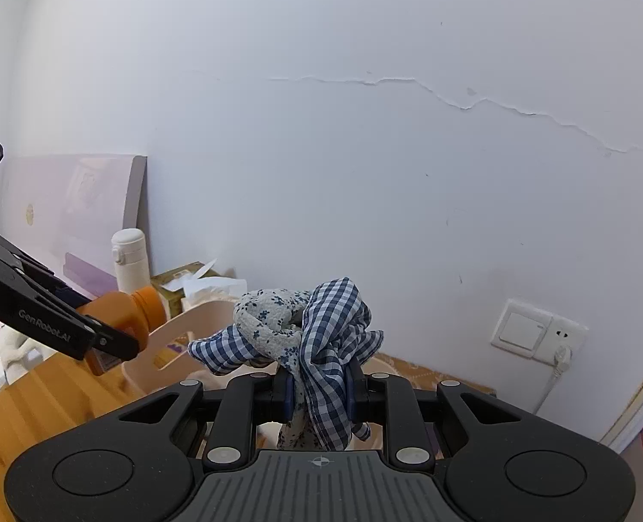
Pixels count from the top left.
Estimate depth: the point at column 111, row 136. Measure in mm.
The camera is separated from the point at column 111, row 136 by 667 millimetres.
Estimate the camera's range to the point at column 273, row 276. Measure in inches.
The point at column 273, row 276 has a depth from the camera of 23.6 inches.
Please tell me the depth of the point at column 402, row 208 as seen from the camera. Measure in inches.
The point at column 402, row 208 sits 18.5 inches from the camera.
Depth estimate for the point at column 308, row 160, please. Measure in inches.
The distance from the camera to the point at column 308, row 160 is 19.8 inches.
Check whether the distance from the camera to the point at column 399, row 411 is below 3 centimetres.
no
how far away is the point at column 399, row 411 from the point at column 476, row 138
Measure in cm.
In the real scene, the point at column 476, row 138 and the point at column 399, row 411 are separated by 43.1 centimetres, point to point.
